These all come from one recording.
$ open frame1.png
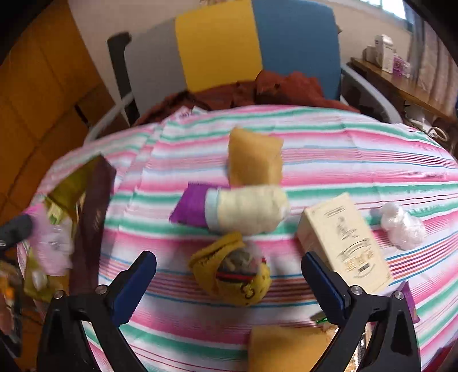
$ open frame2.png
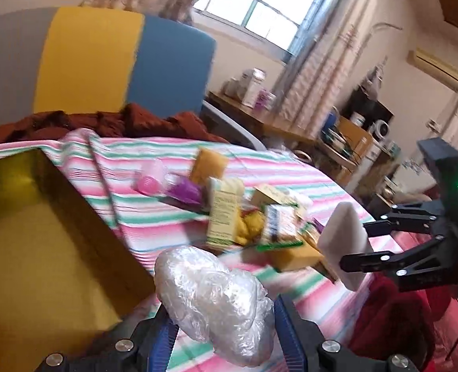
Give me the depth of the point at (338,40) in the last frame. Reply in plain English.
It's roughly 1.399 m from the lens.
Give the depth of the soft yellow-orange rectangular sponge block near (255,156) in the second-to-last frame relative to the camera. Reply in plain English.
It's about 0.169 m away.
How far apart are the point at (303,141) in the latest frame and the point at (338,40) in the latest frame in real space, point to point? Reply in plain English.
Looks like 0.906 m.
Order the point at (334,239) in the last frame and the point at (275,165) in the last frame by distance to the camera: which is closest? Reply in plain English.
Should be the point at (334,239) in the last frame.
